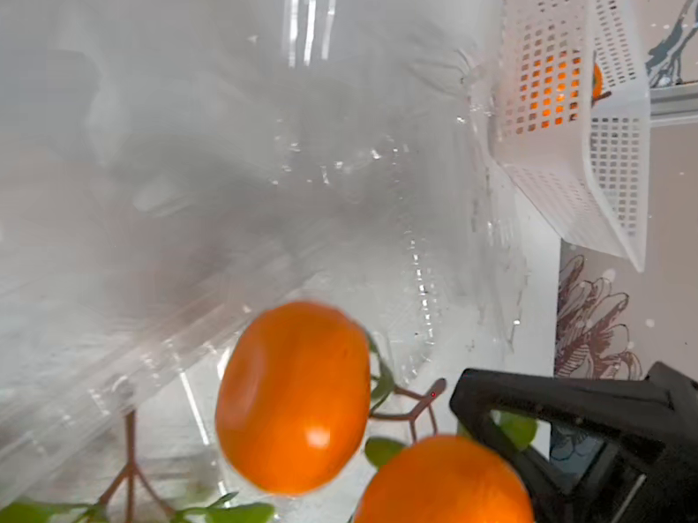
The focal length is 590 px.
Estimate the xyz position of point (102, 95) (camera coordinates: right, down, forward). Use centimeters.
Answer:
(-9.2, -6.0, 24.6)

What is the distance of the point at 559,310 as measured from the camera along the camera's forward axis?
2.708ft

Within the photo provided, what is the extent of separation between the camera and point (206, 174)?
28.7 centimetres

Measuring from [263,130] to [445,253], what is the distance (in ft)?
0.72

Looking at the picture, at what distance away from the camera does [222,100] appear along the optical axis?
0.30 m

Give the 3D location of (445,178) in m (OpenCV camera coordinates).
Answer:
(0.083, -0.065, 0.491)

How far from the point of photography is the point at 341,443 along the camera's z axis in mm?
201

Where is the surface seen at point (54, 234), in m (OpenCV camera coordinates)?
(-0.103, -0.009, 0.232)

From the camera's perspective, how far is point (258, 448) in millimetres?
196

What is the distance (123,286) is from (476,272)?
355 millimetres

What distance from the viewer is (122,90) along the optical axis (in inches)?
9.97

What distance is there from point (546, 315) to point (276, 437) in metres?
0.60

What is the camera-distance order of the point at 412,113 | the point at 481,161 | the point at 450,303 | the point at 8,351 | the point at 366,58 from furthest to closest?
the point at 481,161
the point at 450,303
the point at 412,113
the point at 366,58
the point at 8,351

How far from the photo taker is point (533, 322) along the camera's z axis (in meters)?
0.68

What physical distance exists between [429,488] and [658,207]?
0.72m

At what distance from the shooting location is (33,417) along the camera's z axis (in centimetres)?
22.6

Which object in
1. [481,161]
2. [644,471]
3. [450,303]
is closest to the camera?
[644,471]

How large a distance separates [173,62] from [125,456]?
155 mm

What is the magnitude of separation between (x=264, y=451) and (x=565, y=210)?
51.1 centimetres

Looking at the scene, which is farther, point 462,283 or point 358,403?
point 462,283

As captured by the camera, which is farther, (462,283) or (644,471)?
(462,283)

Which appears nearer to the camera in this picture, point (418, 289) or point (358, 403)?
point (358, 403)

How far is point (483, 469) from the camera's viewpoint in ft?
0.63
